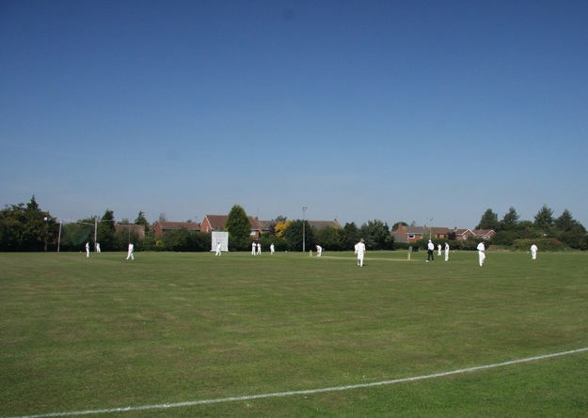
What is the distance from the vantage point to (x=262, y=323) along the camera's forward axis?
33.9ft

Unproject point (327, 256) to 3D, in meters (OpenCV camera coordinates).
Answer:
(3.85, 5.46, 51.44)

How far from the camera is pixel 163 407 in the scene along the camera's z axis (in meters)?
5.35

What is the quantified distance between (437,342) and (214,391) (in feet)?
15.4

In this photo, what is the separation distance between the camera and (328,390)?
600 cm

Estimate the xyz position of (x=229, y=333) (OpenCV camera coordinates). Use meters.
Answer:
(-1.33, 2.56, 9.25)

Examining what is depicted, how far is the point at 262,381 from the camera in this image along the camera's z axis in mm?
6301

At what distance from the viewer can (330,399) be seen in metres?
5.68

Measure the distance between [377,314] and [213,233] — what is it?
6618 centimetres

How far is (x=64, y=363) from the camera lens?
7078mm

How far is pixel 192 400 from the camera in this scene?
5.57m

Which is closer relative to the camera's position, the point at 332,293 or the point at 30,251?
the point at 332,293

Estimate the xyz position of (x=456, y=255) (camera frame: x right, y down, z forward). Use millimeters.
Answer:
(18618, 5381, 51719)

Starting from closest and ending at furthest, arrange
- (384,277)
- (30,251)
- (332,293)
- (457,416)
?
(457,416), (332,293), (384,277), (30,251)

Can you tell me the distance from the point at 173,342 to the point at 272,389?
10.5 feet

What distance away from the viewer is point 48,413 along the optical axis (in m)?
5.12

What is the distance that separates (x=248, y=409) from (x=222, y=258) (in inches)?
1613

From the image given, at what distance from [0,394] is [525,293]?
15659 millimetres

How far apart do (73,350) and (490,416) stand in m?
6.59

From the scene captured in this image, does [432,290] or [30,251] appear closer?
[432,290]

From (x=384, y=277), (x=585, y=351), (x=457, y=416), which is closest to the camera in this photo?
(x=457, y=416)

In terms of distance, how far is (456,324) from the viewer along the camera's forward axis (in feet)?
34.1

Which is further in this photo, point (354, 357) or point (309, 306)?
point (309, 306)
